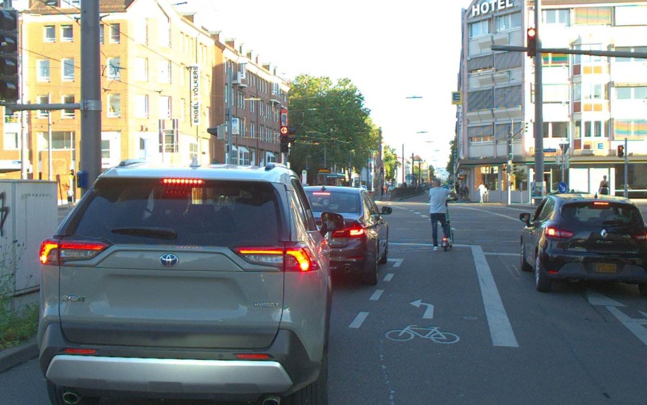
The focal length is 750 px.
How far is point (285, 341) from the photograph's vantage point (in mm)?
4293

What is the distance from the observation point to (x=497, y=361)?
691 cm

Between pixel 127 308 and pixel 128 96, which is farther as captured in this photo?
pixel 128 96

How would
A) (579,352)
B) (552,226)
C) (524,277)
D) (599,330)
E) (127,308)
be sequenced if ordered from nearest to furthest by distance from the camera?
(127,308), (579,352), (599,330), (552,226), (524,277)

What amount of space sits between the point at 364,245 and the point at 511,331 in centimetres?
317

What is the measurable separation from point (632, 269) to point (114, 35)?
6514 cm

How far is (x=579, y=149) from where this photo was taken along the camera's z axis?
64301mm

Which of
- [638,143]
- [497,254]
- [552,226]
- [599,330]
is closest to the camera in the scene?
[599,330]

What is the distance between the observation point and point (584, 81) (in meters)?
64.0

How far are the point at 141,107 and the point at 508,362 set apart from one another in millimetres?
75044

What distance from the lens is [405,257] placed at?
52.8 ft

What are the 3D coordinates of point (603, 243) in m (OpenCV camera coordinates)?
(4.02, 0.56, 10.90)

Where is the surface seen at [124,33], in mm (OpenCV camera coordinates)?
(-18395, -14825, 69011)

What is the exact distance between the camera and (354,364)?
21.8ft

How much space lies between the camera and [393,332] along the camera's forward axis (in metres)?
8.11

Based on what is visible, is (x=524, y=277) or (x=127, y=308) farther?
(x=524, y=277)

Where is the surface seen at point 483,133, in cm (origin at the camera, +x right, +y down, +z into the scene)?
(1450, -596, 6822)

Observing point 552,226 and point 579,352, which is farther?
point 552,226

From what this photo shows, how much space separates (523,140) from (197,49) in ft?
112

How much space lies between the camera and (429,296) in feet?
35.4

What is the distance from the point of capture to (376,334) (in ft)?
26.2

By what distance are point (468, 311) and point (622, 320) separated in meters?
1.82

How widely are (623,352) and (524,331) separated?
1.16 metres
